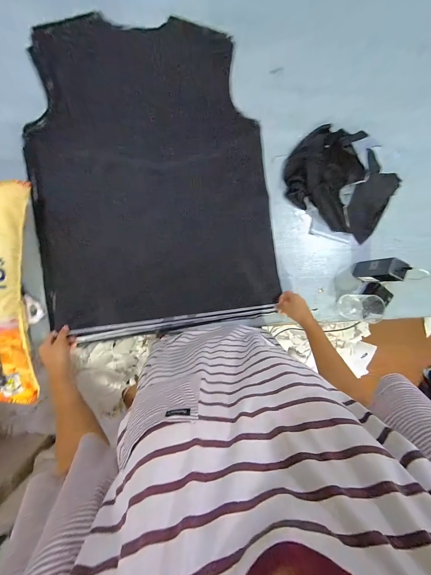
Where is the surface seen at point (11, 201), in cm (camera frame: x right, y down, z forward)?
(-44.3, -18.7, 48.4)

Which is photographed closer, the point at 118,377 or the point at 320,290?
the point at 320,290

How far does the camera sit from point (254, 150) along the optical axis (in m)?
0.65

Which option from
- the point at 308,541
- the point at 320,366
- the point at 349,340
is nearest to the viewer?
the point at 308,541

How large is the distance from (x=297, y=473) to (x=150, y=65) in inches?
35.18

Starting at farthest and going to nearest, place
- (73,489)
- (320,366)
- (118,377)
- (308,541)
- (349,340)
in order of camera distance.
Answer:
(349,340) > (118,377) > (320,366) > (73,489) > (308,541)

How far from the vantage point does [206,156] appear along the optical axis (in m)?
0.66

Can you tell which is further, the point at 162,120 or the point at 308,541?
the point at 162,120

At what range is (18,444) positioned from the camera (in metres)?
1.18

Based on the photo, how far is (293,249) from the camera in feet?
2.21

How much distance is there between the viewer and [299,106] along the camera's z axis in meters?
0.66

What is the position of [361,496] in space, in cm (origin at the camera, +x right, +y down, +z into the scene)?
(10.2, 14.6, 15.6)

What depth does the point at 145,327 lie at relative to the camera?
64.4cm

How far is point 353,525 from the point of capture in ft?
0.47

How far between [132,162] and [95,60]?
245 millimetres

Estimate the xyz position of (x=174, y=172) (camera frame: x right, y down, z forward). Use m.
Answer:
(-0.121, -0.341, 0.663)

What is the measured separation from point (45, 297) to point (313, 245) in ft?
2.51

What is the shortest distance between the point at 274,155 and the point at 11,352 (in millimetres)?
836

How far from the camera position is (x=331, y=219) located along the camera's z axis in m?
0.68

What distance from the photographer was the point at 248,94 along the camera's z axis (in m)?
0.64

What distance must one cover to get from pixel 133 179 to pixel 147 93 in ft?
0.77

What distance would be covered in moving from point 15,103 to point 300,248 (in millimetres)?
1023

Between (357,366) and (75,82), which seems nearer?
(75,82)
